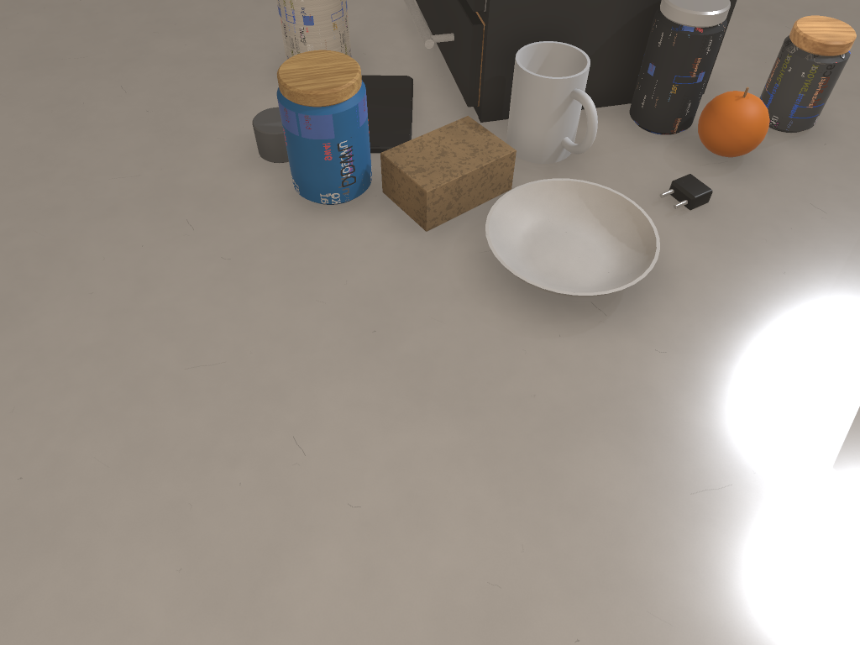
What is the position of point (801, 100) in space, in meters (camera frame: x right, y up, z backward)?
(0.389, 0.233, -0.699)

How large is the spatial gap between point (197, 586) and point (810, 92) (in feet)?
2.385

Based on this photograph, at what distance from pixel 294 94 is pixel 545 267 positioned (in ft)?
0.856

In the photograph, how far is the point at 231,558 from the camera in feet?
1.393

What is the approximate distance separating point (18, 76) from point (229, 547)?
679mm

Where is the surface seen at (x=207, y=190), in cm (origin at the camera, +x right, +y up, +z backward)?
(-22.1, 13.1, -66.3)

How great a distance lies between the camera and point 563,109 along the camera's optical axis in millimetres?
649

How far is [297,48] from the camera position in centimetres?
76.8

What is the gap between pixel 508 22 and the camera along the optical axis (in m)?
0.662

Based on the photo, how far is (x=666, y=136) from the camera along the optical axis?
0.729 m

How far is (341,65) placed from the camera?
1.915ft

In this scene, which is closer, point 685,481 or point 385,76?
point 685,481

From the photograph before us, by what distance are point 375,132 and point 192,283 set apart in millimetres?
263

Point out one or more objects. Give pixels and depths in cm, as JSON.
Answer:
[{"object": "bowl", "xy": [572, 237], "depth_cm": 61.6}, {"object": "jar", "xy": [325, 126], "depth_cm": 57.7}]

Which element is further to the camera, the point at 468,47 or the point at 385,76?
the point at 385,76

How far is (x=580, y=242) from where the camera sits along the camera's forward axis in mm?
612

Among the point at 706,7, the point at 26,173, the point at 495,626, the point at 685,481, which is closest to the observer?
the point at 495,626

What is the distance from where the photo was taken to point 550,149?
682 mm
